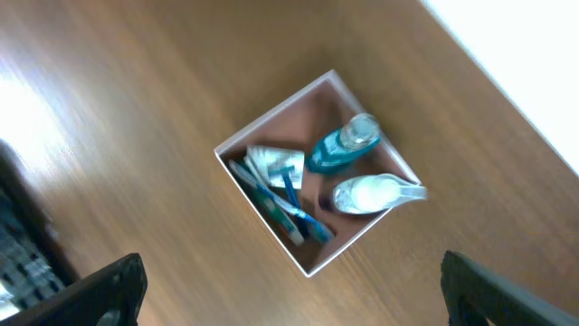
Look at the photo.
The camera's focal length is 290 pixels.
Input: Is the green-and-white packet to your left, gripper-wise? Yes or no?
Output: Yes.
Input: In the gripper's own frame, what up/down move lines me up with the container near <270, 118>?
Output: The gripper should go 3.7 cm down.
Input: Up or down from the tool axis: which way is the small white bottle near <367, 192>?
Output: Shift down.
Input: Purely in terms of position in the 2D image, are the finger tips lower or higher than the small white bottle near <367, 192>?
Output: In the 2D image, the finger tips appear lower than the small white bottle near <367, 192>.
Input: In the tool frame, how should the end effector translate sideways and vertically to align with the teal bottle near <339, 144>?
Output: Shift 5.8 cm right and 4.8 cm down.
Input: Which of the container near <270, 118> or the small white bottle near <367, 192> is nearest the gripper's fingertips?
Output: The small white bottle is nearest.
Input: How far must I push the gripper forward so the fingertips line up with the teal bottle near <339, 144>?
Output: The teal bottle near <339, 144>: 23.8 cm.
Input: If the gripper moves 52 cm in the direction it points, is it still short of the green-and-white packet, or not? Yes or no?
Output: No.
